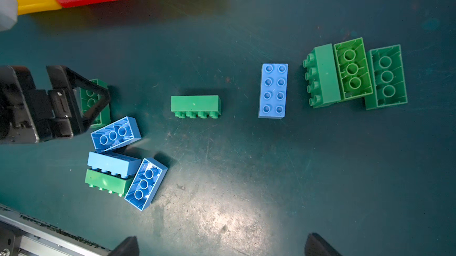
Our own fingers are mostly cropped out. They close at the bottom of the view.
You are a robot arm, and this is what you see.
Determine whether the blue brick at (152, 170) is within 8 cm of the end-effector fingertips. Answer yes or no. No.
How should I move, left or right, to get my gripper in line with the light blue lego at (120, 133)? left
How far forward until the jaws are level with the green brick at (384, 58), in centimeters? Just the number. 16.4
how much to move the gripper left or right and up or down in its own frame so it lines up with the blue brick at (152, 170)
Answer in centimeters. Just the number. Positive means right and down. (-8.4, 5.1)
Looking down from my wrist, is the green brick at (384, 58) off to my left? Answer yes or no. No.
